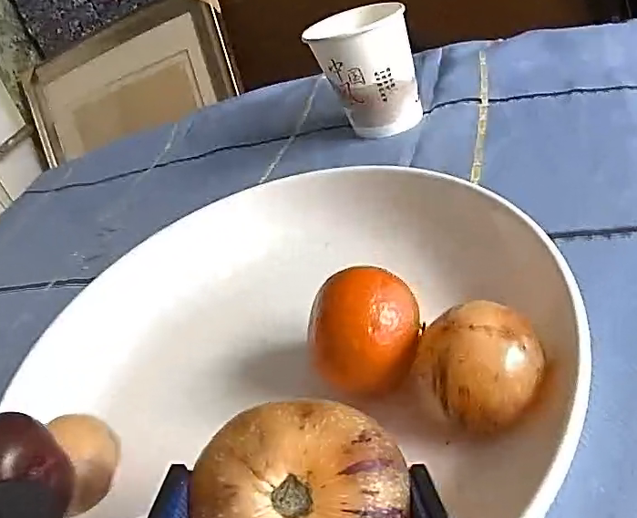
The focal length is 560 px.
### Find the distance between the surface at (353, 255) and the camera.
11.0 in

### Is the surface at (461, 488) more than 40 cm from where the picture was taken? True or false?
False

